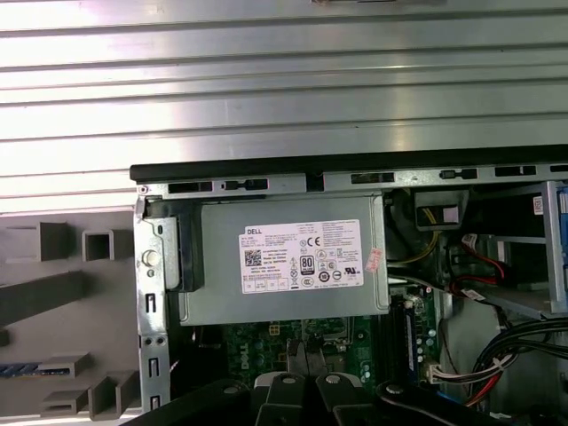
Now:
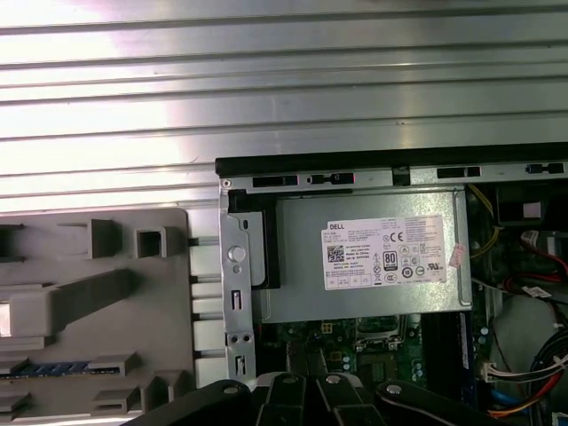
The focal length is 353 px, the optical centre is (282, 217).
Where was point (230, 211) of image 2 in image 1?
[145, 217]
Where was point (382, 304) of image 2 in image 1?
[299, 308]
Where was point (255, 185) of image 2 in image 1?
[170, 191]
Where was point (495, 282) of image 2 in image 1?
[444, 285]
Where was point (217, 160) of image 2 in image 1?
[132, 166]
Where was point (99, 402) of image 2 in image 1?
[50, 403]
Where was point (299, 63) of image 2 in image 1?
[252, 67]
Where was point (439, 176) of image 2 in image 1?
[353, 181]
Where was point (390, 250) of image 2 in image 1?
[307, 255]
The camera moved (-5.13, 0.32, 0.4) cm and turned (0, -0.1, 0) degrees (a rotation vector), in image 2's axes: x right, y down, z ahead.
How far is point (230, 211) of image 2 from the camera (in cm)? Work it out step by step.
In image 1: (145, 217)
Lens distortion: small
With the camera's turn undone = (145, 217) rotated by (0, 0.1, 0) degrees = (146, 217)
Parallax in x = 146 - 230 = -84 px
Pixels from centre = 146 - 282 = -136 px
Depth = (focal length × move right - pixels from centre × move ahead) / parallax = (353 × (-5.13) - (-136) × 0.4) / (-84) = (-1810.89 - (-54.4)) / (-84) = -1756.49 / (-84) = 20.9 cm
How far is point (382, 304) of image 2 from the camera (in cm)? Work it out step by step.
In image 1: (299, 308)
Lens distortion: small
With the camera's turn undone = (299, 308) rotated by (0, 0.1, 0) degrees = (300, 308)
Parallax in x = 300 - 382 = -82 px
Pixels from centre = 300 - 282 = 18 px
Depth = (focal length × move right - pixels from centre × move ahead) / parallax = (353 × (-5.13) - 18 × 0.4) / (-82) = (-1810.89 - 7.2) / (-82) = -1818.09 / (-82) = 22.2 cm
